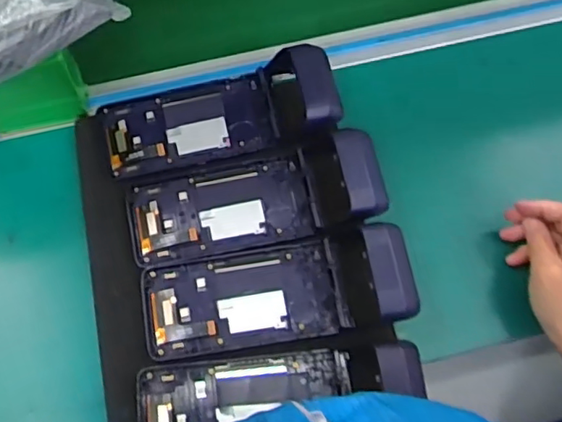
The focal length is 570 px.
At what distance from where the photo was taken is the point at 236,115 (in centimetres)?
54.5

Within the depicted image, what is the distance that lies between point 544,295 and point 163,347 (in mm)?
319

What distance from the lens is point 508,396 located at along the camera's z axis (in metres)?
1.63

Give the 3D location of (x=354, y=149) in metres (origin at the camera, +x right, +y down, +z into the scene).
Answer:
(0.062, -0.053, 0.491)

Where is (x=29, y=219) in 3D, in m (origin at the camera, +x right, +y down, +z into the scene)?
(-0.250, 0.008, 0.550)

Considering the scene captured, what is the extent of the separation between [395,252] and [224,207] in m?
0.16

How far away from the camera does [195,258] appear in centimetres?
49.9

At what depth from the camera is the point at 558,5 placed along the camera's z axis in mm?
628

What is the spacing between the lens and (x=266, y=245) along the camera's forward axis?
50.8 cm

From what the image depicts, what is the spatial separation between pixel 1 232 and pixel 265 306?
0.905ft

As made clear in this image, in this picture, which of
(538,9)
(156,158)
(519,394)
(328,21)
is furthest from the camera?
(519,394)

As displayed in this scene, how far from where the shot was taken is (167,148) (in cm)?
53.1

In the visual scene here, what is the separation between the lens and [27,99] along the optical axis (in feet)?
1.63

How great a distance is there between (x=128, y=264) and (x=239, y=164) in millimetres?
136

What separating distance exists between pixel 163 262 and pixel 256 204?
0.10 m

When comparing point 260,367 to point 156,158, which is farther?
point 156,158

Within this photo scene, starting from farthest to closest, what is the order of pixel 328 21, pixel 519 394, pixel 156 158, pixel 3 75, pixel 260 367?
1. pixel 519 394
2. pixel 328 21
3. pixel 156 158
4. pixel 260 367
5. pixel 3 75

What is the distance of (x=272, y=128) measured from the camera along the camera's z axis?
1.734ft

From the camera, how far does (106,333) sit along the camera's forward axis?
0.48m

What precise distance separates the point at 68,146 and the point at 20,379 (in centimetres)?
24.2

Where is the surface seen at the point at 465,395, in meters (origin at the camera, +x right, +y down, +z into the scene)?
(0.540, 0.542, 1.712)

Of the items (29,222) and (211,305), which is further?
(29,222)

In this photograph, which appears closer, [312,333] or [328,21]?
[312,333]
